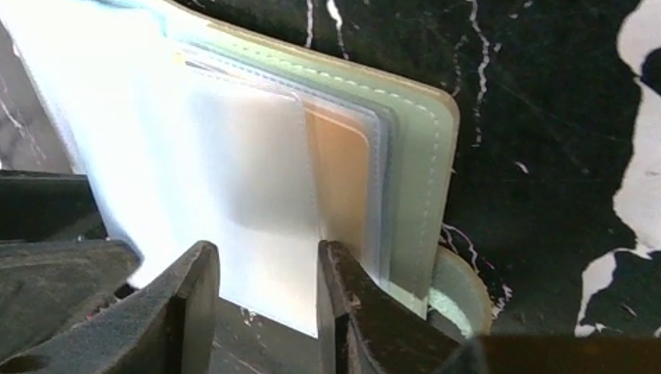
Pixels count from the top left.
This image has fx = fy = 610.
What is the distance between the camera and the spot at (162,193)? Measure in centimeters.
18.4 centimeters.
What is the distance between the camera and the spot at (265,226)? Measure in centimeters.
16.5 centimeters.
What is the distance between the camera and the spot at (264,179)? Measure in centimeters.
15.3 centimeters.
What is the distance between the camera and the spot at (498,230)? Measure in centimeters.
12.3 centimeters.
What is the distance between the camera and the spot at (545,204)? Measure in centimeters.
11.1 centimeters.
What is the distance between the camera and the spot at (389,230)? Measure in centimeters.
13.8 centimeters.
